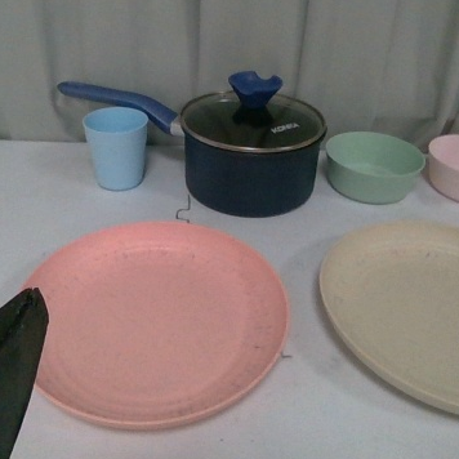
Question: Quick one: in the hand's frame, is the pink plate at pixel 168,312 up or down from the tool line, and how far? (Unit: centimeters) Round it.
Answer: down by 25cm

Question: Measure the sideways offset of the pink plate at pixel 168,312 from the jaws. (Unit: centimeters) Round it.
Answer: left by 3cm

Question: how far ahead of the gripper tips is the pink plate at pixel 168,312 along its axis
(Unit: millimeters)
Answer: approx. 258mm

